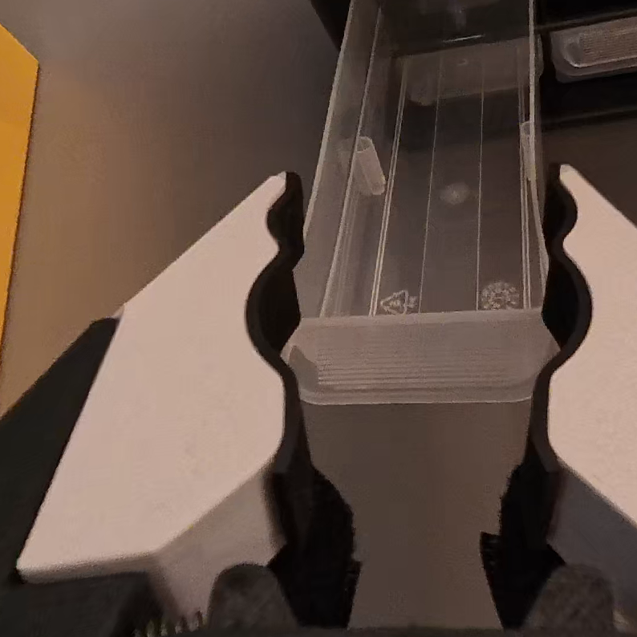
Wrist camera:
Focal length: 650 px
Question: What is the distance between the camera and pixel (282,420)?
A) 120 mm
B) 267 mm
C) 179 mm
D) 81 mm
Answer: D) 81 mm

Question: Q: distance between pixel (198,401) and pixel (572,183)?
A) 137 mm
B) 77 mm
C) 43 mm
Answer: B) 77 mm

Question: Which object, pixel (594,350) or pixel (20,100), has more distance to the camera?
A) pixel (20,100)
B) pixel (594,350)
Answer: A) pixel (20,100)

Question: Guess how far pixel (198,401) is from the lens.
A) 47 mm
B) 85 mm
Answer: B) 85 mm

